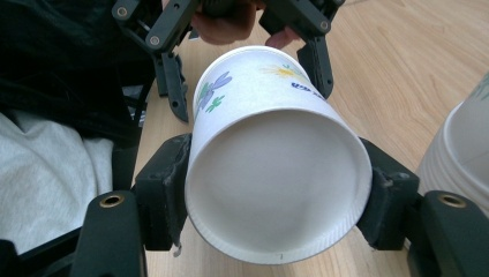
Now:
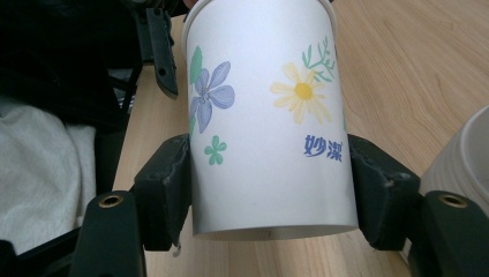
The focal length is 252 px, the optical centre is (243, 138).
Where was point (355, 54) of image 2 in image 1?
[352, 60]
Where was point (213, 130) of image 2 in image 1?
moved
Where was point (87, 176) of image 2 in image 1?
[102, 186]
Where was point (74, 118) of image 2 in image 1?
[90, 131]
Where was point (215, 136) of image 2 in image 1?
moved
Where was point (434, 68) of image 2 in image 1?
[428, 69]
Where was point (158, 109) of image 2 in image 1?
[167, 120]
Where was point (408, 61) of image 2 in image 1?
[403, 64]
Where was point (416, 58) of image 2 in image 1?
[411, 60]
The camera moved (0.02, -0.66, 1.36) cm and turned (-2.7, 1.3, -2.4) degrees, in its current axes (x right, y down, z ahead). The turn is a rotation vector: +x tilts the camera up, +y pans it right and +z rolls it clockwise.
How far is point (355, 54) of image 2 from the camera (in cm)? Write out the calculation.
In image 1: (352, 60)
Lens distortion: small
Without the rotation = (352, 60) rotated by (2.7, -1.3, 2.4) degrees = (350, 52)
Shift in x = 350 − 355 = -5 px, too small to triangulate
Depth ≈ 30.4 cm
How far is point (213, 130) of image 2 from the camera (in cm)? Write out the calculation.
In image 1: it moved, so can't triangulate
Depth ≈ 7.5 cm
